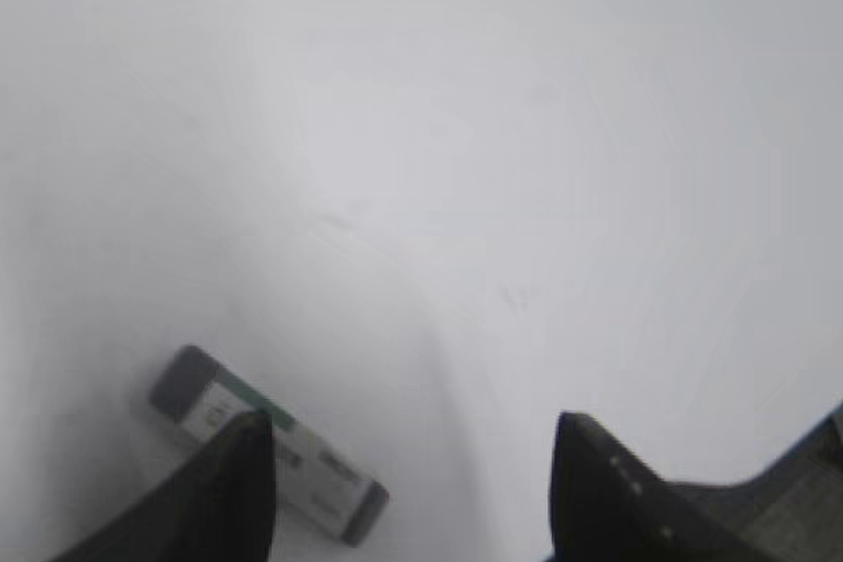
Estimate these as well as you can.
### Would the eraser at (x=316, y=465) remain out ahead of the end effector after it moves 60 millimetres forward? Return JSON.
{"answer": false}

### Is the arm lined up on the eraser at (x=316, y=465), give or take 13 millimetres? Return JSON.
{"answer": false}

